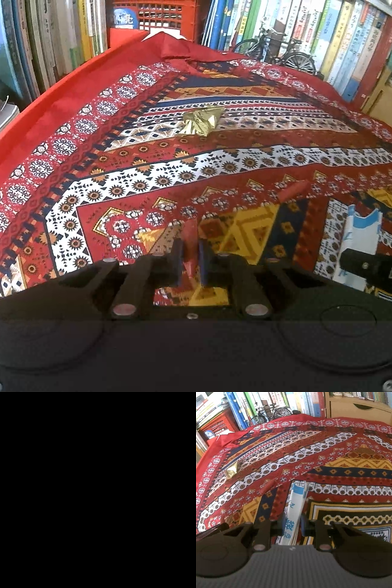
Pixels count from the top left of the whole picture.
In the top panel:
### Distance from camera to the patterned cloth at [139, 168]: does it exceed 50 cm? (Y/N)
N

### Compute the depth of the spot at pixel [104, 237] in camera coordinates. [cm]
19.5

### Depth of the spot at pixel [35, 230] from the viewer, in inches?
7.4

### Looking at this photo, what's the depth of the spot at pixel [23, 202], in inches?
7.6

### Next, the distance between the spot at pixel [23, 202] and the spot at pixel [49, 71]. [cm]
26.7

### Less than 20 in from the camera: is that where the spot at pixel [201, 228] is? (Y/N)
Y

